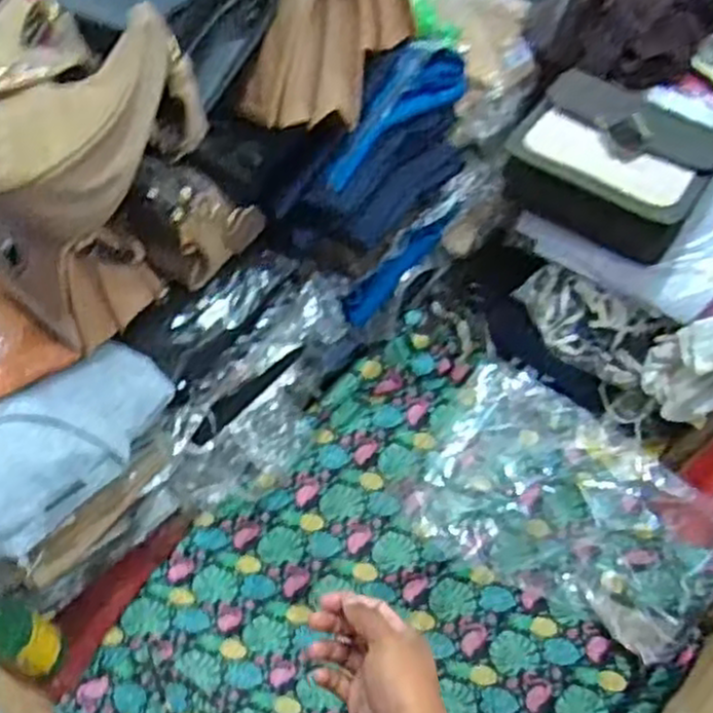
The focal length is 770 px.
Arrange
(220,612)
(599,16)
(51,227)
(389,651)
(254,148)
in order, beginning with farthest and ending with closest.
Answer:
(599,16) → (220,612) → (254,148) → (51,227) → (389,651)

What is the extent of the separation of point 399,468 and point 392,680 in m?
0.469

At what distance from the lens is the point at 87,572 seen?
777mm

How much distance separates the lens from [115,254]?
665 mm

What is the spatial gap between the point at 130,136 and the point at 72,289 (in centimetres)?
14.0

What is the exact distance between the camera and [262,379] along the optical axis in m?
0.845

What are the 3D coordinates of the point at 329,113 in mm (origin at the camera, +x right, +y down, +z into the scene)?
(-32, -209, 735)

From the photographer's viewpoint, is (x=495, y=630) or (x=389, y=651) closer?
(x=389, y=651)

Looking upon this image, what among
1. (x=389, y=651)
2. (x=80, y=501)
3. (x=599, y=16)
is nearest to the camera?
(x=389, y=651)

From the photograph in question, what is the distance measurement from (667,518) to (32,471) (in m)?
0.720

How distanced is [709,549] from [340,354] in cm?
47.5

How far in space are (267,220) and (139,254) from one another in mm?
144

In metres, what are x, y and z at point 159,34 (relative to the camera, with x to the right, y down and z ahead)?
(-0.153, -0.235, 0.606)

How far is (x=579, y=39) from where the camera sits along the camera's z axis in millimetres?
946

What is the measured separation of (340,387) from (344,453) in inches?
3.47

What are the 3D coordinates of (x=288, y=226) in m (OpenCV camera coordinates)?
(-0.075, -0.124, 0.801)

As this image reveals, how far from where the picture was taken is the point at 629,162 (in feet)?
2.782

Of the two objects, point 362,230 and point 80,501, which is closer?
point 80,501

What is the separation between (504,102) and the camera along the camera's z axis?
90.7 centimetres

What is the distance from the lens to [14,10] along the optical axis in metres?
0.698

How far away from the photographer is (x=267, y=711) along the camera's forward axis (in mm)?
773

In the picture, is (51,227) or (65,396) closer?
(51,227)

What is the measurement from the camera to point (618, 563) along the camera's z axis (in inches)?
35.58
